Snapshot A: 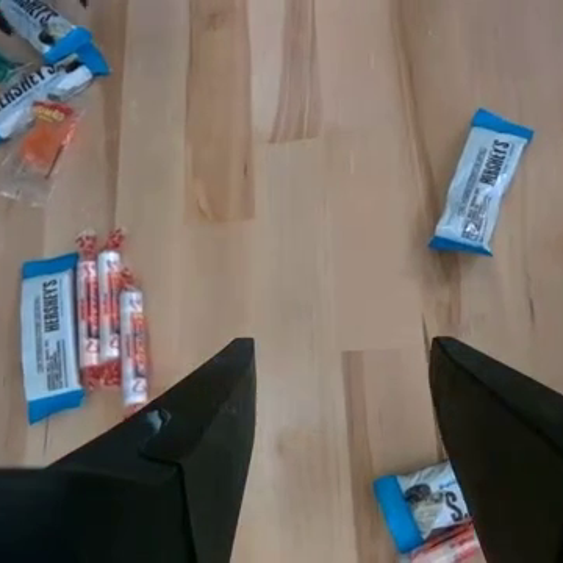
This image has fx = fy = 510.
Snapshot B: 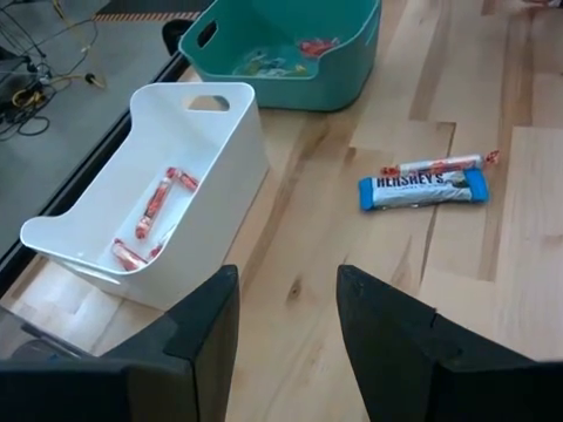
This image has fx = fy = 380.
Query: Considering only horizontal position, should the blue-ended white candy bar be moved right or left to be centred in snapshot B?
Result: left
